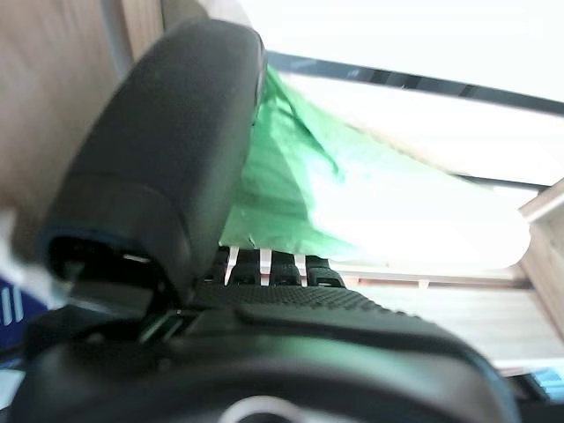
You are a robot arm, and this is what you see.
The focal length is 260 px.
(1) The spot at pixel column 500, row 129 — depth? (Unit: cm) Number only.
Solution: 20.3
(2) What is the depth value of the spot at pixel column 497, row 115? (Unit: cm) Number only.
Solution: 19.5
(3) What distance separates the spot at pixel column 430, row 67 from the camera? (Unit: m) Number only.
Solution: 0.170
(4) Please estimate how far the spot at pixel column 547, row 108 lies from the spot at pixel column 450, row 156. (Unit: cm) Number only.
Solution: 6.8
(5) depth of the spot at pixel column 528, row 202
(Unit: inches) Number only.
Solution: 10.1
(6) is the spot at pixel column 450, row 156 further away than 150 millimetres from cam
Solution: Yep.
